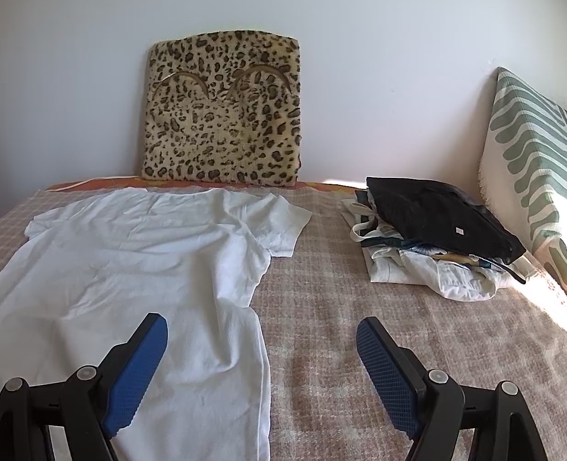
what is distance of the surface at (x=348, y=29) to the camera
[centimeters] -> 53.1 cm
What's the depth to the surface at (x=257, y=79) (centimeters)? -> 53.7 cm
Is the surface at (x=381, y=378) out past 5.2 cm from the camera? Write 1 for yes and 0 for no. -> 1
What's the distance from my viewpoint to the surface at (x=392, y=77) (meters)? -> 0.585 m
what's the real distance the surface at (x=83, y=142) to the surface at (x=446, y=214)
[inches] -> 35.5 in
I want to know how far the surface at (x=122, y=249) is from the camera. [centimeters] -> 33.8 cm
